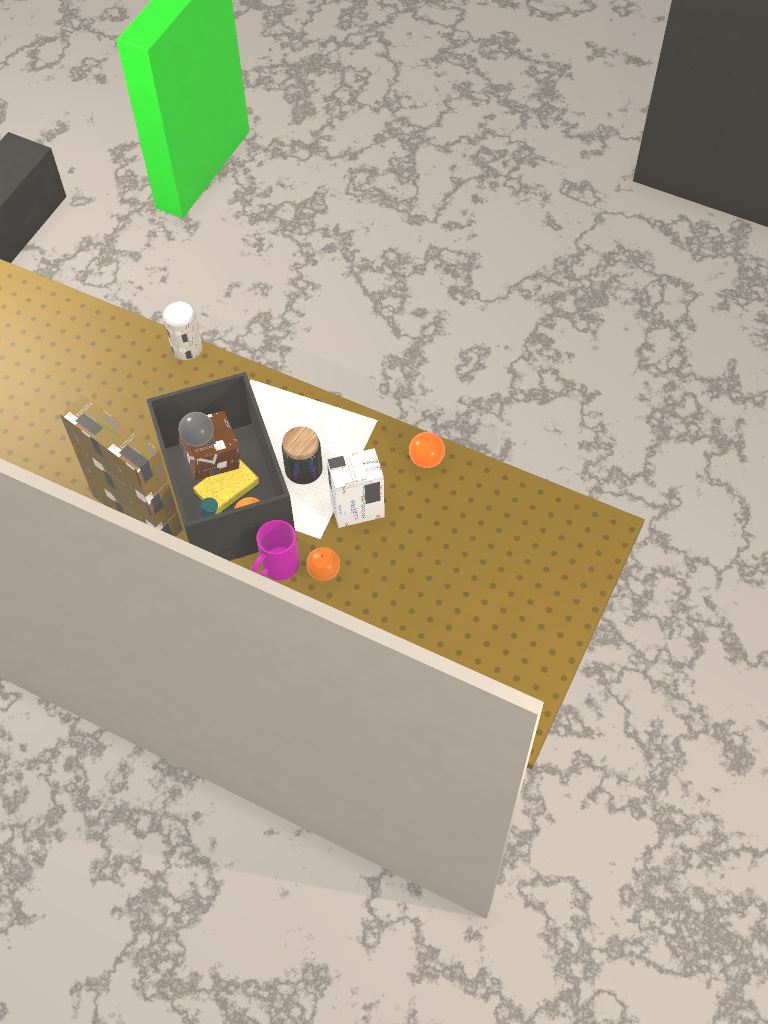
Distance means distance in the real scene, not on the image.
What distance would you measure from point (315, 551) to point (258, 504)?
6.19 inches

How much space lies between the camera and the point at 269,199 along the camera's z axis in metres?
3.773

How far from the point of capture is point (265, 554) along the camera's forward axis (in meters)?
2.372

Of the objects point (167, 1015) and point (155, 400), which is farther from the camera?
point (167, 1015)

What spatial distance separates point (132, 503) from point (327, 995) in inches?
43.62

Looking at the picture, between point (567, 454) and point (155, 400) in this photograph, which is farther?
point (567, 454)

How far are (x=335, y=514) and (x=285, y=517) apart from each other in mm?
134

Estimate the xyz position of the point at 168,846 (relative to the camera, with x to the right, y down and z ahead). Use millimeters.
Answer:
(-475, 737, 2807)

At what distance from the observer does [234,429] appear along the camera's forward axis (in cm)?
262.2

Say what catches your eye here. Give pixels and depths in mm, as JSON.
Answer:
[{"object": "box", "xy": [121, 466], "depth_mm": 2281}, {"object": "cylinder", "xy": [208, 507], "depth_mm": 2465}]

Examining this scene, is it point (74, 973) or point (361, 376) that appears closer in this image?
point (74, 973)

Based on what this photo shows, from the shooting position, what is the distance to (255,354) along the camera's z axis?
137.20 inches

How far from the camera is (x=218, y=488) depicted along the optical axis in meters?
2.520

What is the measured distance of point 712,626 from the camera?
3059 mm

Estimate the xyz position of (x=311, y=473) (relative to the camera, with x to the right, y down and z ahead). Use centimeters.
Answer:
(-14.4, -7.6, 252.4)

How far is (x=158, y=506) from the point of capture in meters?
2.375

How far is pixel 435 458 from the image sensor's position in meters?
2.530

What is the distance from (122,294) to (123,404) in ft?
3.379
